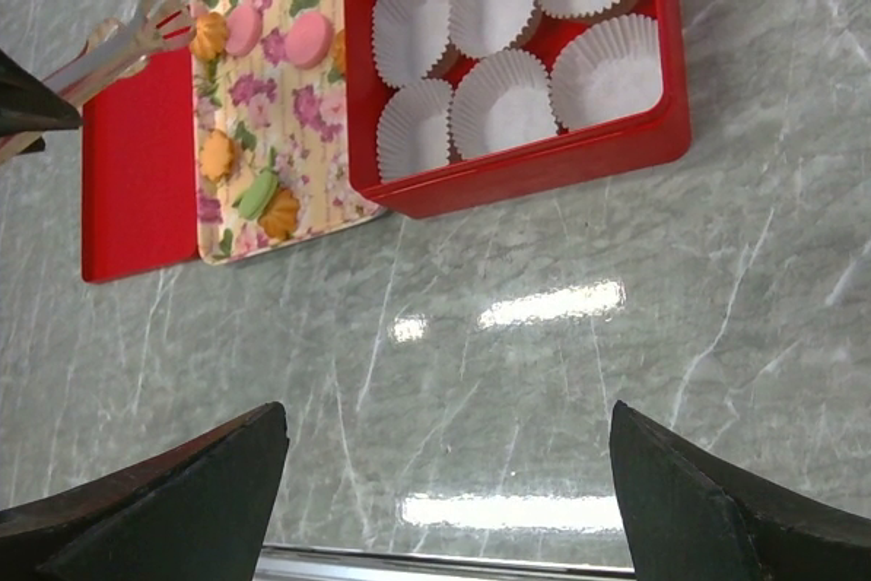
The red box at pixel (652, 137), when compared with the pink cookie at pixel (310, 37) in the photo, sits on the right.
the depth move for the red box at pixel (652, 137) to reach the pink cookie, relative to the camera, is farther
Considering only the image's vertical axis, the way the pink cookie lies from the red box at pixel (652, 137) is up.
